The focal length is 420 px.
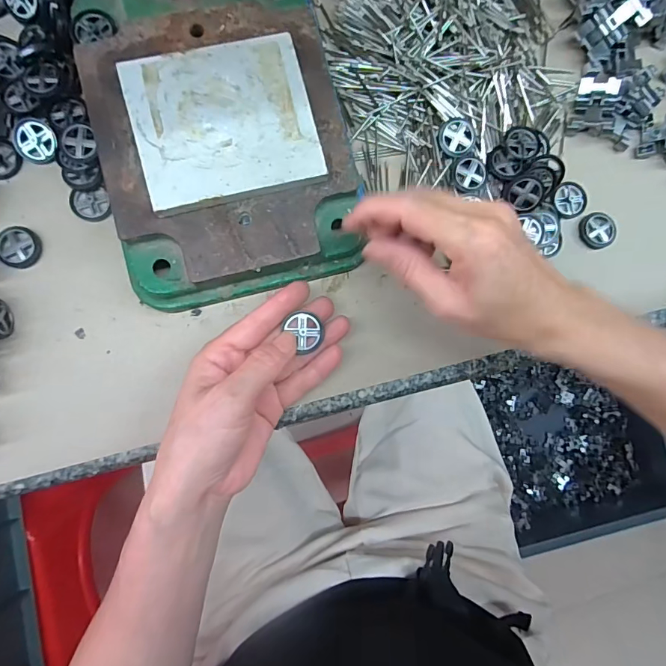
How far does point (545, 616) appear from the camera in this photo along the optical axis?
1.332 feet

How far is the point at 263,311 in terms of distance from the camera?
0.265 m

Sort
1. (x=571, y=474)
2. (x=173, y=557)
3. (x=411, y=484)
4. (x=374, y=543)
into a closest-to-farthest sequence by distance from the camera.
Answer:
(x=173, y=557)
(x=374, y=543)
(x=411, y=484)
(x=571, y=474)

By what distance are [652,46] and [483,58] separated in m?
0.152

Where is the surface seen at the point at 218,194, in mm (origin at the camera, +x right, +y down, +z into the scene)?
(-68, -82, 253)

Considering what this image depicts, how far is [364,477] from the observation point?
1.687 ft

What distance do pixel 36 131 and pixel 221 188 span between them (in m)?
0.147

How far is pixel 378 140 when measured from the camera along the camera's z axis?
1.045 ft

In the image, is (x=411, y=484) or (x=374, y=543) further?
(x=411, y=484)

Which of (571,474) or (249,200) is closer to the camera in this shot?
(249,200)

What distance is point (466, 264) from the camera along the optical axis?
0.208 meters

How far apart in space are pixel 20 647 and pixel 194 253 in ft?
1.653

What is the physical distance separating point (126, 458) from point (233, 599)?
200 millimetres

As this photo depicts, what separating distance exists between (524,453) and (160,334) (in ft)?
2.740

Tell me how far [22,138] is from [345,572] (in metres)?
0.424

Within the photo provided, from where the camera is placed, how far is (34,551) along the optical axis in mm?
497

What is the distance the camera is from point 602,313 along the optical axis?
9.00 inches

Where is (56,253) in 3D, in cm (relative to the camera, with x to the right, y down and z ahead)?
(-19.0, -5.5, 29.2)

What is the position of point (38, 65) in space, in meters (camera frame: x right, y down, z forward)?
(-0.196, -0.178, 0.282)

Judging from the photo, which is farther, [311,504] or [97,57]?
[311,504]

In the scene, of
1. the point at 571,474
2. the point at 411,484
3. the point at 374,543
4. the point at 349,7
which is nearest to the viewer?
the point at 349,7

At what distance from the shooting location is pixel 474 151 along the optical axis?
0.318m

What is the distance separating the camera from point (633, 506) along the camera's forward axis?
0.871 metres
